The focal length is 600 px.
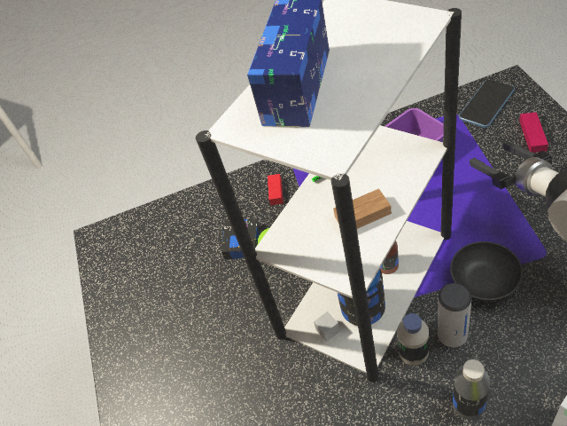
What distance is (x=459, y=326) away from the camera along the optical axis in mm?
981

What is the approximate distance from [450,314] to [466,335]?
94 mm

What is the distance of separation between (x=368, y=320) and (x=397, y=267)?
30.1 cm

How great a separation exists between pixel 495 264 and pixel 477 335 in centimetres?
15.5

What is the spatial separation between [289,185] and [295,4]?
25.43 inches

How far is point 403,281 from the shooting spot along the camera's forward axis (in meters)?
1.139

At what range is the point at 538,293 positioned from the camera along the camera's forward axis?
107.7 centimetres

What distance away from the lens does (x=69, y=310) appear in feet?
6.744

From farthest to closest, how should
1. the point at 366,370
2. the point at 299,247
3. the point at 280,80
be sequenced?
the point at 366,370
the point at 299,247
the point at 280,80

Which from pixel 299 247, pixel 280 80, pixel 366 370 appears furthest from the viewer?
pixel 366 370

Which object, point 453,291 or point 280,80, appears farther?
point 453,291

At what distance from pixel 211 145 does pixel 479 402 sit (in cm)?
56.3

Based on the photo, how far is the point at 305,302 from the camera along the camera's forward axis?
1152 mm

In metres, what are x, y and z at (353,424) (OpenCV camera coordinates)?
(0.117, 0.350, 0.992)

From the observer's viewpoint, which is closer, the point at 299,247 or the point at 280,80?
the point at 280,80

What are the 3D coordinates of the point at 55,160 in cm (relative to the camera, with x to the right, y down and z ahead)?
(-94.7, -21.9, 256.5)

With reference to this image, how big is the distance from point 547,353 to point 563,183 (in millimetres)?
292

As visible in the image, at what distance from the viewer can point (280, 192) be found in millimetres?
1322

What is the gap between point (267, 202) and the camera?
4.396 feet

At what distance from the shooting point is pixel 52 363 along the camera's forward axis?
1.935 m

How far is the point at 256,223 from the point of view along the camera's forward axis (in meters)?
1.272

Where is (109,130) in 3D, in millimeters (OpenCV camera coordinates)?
(-743, -351, 2625)

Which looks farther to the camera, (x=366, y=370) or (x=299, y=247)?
(x=366, y=370)
